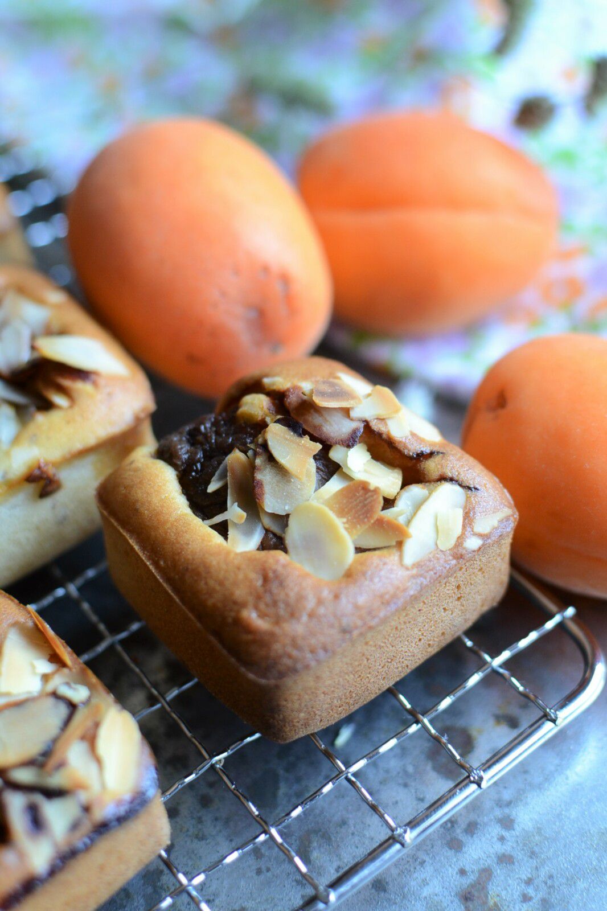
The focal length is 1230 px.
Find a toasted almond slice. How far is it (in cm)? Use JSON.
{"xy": [245, 503], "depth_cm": 19.8}
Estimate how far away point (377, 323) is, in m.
0.280
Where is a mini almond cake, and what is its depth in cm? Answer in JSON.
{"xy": [306, 543], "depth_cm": 19.2}
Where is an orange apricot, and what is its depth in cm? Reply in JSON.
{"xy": [197, 253], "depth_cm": 24.1}
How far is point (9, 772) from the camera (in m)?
0.172
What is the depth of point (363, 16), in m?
0.330
